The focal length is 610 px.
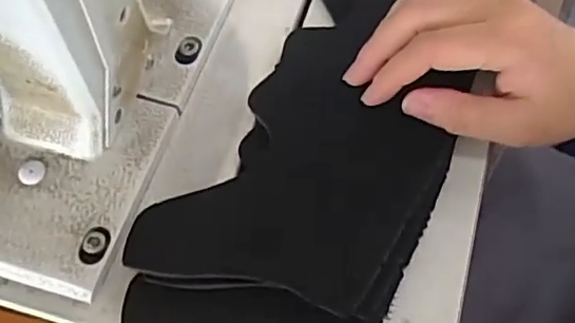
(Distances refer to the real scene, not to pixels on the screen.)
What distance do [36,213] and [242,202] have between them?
0.306 ft

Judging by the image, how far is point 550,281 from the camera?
40.9 centimetres

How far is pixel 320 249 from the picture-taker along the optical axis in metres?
0.276

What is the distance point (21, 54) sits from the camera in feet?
0.828

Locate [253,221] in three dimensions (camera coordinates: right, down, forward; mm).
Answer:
(-15, 27, 285)

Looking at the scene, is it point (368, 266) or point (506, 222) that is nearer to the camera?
point (368, 266)

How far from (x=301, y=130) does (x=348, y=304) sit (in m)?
0.088

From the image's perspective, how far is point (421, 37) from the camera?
27.6 centimetres

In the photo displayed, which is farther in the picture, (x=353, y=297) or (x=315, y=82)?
(x=315, y=82)

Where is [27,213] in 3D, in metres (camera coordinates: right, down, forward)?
(-0.118, 0.023, 0.292)

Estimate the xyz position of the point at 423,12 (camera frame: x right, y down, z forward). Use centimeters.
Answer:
(6.4, -7.0, 27.9)

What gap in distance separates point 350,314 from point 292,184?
65 mm

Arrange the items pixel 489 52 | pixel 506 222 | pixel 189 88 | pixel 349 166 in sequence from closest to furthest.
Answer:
pixel 489 52 < pixel 349 166 < pixel 189 88 < pixel 506 222

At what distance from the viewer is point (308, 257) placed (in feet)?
0.902

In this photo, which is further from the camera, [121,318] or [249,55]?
[249,55]

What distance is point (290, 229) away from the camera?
11.01 inches

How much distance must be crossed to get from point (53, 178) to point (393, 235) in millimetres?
161

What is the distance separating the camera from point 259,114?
313 millimetres

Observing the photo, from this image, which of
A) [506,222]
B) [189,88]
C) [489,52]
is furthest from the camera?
[506,222]

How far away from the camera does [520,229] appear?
0.413 m

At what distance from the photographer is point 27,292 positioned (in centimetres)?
28.5

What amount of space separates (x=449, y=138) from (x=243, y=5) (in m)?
0.144

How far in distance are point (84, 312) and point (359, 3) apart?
0.203m
